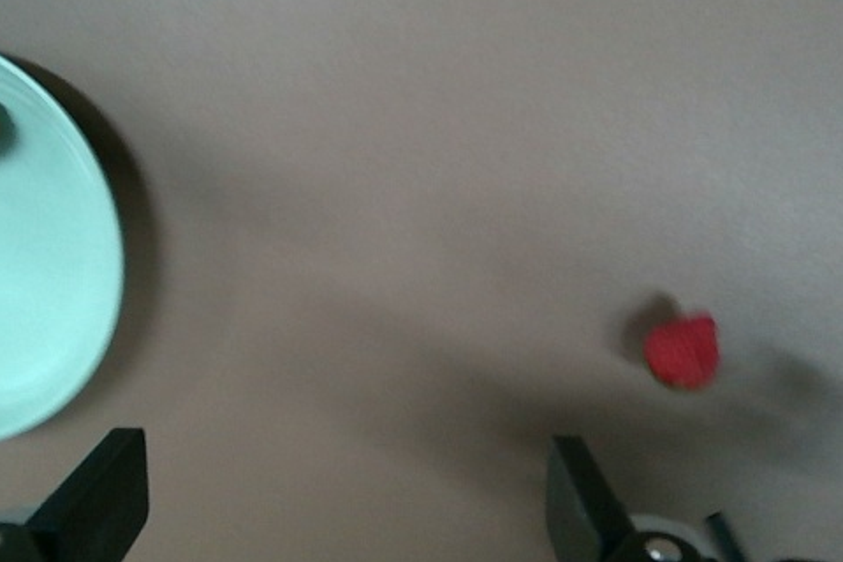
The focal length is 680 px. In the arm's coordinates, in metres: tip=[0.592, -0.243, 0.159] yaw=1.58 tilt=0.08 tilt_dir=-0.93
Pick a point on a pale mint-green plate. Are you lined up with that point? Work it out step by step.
Pale mint-green plate: pixel (34, 347)
Going straight down, the gripper lands at: (392, 298)
Offset right in the picture ≈ -0.178 m
Offset up in the picture ≈ -0.023 m
Picture right, in the arm's axes = (cos(yaw), sin(yaw)) = (cos(1.58), sin(1.58)) = (-0.009, 1.000)
Picture up, in the arm's axes = (-sin(yaw), cos(yaw)) = (-1.000, -0.009)
Move = offset right * picture right + offset up * picture up = -0.178 * (-0.009, 1.000) + (-0.023) * (-1.000, -0.009) = (0.025, -0.178) m
New position = tip + move = (0.592, -0.243) + (0.025, -0.178) = (0.617, -0.421) m
Distance to move = sqrt(0.025^2 + (-0.178)^2) = 0.180 m
Lined up (within 0.02 m)? 0.180 >= 0.02, so no
